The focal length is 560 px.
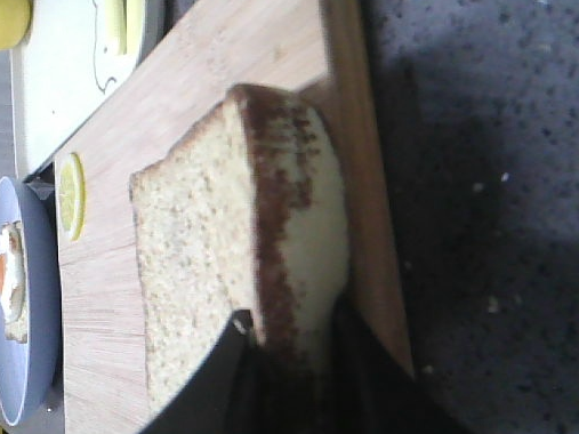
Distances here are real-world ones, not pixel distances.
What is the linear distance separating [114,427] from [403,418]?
273 mm

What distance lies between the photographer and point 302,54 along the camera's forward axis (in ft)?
0.54

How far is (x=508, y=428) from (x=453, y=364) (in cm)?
1.8

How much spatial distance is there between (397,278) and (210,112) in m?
0.07

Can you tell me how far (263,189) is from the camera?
0.10 m

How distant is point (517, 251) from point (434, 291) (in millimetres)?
26

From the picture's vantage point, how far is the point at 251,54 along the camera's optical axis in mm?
188

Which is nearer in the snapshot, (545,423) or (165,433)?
(165,433)

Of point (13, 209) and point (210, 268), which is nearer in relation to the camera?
point (210, 268)

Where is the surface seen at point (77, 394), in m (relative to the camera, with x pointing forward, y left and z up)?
(0.370, 0.138, -0.115)

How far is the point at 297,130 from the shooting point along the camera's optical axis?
4.42 inches

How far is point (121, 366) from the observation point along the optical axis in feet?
0.98

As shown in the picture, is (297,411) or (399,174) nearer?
(297,411)

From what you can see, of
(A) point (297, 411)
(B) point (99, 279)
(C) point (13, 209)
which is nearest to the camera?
(A) point (297, 411)

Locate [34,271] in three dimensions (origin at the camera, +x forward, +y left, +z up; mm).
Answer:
(440, 198, -42)

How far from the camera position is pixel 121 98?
11.70 inches

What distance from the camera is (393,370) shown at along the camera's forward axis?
0.09 meters

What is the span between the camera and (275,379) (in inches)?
3.88

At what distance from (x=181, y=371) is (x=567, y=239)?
110 mm

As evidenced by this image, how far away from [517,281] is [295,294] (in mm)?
57

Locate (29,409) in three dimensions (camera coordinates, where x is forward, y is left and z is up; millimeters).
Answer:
(472, 215, -158)

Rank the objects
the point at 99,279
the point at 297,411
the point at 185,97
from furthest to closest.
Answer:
the point at 99,279 → the point at 185,97 → the point at 297,411

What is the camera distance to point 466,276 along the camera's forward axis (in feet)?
0.46
